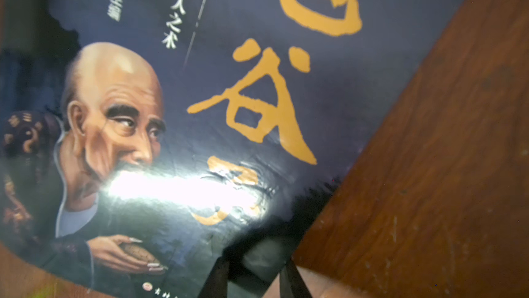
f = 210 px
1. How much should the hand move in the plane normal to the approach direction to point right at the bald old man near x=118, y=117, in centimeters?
Left by 6.2 centimeters, then up by 6.1 centimeters.
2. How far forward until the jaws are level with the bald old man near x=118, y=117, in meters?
0.023 meters.
